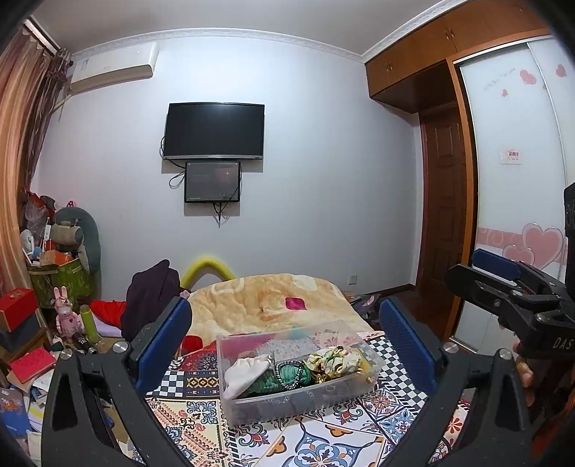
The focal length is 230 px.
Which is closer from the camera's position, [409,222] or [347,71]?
[347,71]

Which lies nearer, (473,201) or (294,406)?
(294,406)

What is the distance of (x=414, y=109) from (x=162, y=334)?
8.965 feet

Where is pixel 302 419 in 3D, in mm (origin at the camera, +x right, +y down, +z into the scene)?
(24, 285, 262)

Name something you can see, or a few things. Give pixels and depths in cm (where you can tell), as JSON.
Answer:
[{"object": "dark garment", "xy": [149, 295], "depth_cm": 79.5}, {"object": "green bin", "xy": [61, 280]}, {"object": "floral scrunchie", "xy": [334, 360], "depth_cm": 29.9}, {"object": "wardrobe", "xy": [523, 180]}, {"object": "patterned bed cover", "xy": [323, 446]}, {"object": "white cloth", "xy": [245, 371], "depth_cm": 27.2}]

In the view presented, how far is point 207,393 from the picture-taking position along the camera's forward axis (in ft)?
0.997

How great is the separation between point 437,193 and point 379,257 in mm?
922

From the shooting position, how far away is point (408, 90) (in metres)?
1.567

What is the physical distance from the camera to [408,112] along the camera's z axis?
6.711 feet

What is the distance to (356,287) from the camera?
208.1cm

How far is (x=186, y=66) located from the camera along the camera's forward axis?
52.25 inches

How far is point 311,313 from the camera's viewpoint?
32.32 inches

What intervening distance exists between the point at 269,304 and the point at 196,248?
93.4 centimetres

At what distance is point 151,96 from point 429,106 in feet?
8.522

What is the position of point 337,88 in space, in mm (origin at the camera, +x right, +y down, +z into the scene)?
(459, -1335, 1750)

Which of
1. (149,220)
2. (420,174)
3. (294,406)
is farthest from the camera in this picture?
(420,174)

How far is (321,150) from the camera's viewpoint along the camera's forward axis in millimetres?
1778

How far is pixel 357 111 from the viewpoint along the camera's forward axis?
1845mm
